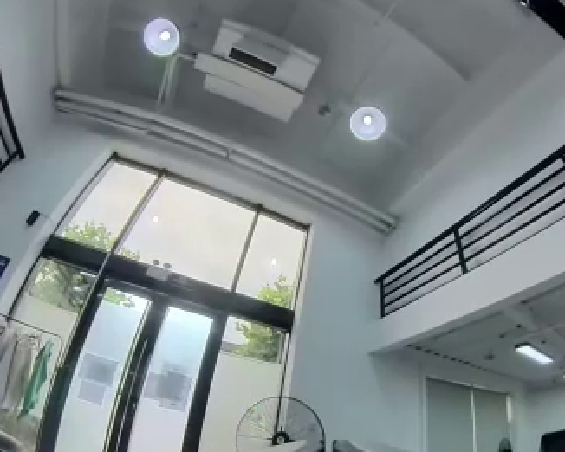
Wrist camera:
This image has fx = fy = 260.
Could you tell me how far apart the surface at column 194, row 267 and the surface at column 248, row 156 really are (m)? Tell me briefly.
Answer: roughly 1.94 m
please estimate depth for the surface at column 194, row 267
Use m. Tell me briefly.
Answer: It's 3.54 m away.
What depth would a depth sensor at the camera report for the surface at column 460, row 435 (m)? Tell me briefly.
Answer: Maybe 2.83 m.
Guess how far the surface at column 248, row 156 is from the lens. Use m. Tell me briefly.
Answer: 4.32 m, roughly.
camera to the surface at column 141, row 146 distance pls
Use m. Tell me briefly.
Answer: Its depth is about 4.20 m.
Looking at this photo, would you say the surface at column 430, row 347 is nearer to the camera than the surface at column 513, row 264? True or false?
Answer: False.
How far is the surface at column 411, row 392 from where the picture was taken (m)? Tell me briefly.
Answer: The camera is 3.04 m from the surface at column 411, row 392.
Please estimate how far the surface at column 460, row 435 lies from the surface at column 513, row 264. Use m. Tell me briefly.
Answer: Estimated: 3.52 m.
